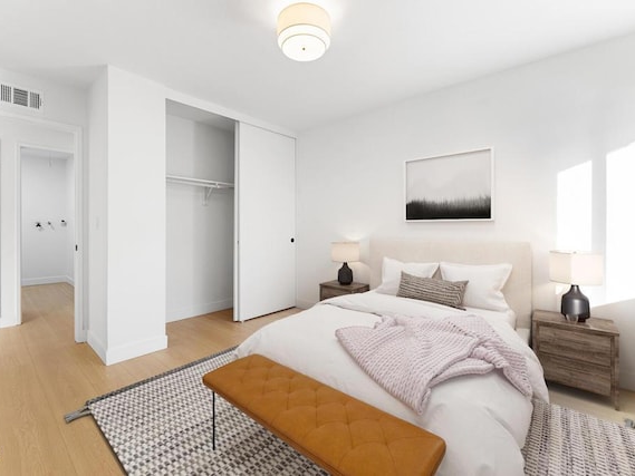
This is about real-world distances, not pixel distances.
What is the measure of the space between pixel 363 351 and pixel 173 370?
5.85ft

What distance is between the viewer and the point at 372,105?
365cm

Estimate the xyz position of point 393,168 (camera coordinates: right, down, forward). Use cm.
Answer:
(87, -80, 362)

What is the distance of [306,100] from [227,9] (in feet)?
5.09

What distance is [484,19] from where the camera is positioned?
85.3 inches

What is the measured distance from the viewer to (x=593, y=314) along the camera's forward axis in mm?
2523

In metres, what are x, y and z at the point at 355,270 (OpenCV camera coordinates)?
(0.48, 0.42, 4.03)

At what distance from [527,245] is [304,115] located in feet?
9.28

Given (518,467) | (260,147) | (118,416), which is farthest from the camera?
(260,147)

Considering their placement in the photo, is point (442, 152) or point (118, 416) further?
point (442, 152)

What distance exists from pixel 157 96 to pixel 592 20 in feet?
11.6

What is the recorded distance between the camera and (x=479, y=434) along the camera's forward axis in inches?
47.3

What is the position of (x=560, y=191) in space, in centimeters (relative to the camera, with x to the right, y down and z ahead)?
(200, -39, 264)

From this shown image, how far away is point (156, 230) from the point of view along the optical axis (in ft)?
9.85

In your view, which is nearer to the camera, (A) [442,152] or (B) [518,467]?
(B) [518,467]

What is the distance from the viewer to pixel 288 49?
204 centimetres

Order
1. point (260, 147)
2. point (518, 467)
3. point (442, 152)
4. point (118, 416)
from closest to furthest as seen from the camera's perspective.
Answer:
point (518, 467), point (118, 416), point (442, 152), point (260, 147)

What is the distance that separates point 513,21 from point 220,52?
218cm

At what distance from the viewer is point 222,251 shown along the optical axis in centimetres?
452

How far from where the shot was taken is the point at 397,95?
3380 millimetres

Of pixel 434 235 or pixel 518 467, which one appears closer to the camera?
pixel 518 467

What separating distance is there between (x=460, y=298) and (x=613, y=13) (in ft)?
7.21

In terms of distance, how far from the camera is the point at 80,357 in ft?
9.07
